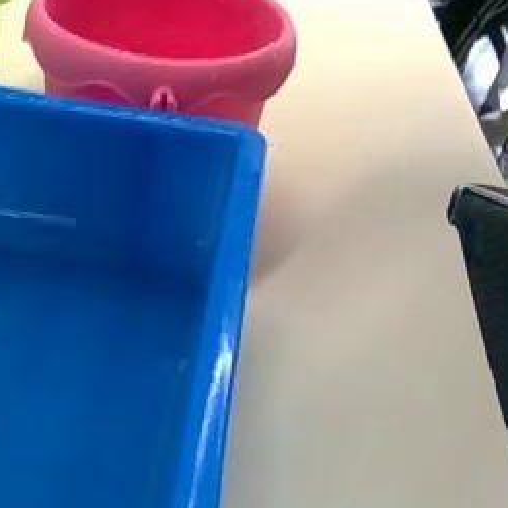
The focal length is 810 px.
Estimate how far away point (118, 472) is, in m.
0.24
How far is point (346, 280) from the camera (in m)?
0.34
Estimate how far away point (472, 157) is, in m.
0.43
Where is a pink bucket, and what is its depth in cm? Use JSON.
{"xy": [144, 35], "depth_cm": 36.9}
